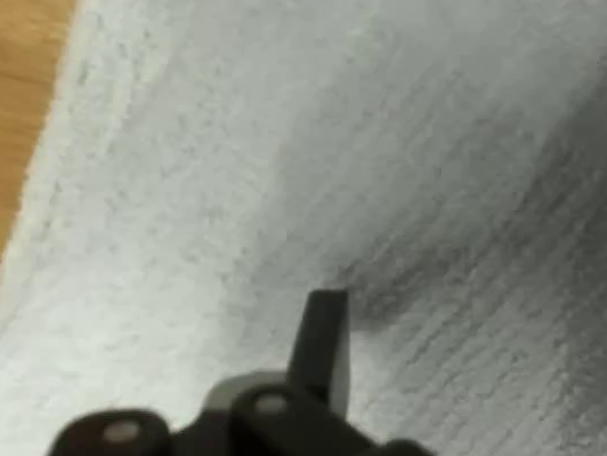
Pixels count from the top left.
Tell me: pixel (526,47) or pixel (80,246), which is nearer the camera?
Pixel (526,47).
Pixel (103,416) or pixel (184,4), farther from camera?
Pixel (184,4).
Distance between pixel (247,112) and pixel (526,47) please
2.1 inches.
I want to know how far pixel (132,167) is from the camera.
6.7 inches.
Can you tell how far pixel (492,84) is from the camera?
5.9 inches.
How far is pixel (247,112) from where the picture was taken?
6.3 inches.
